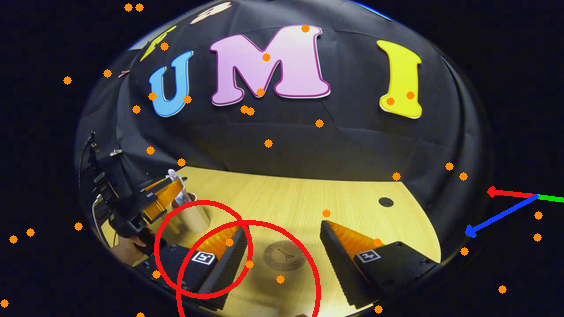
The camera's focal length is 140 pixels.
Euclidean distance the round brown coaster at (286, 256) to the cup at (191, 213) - 0.229 m
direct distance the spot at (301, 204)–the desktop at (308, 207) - 0.026 m
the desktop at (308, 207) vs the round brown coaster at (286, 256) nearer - The round brown coaster
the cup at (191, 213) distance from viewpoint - 0.251 m
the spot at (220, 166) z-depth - 0.603 m
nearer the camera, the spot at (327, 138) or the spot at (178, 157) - The spot at (327, 138)
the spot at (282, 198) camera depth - 0.430 m
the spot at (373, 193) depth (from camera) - 0.403 m
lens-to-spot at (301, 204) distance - 0.397 m
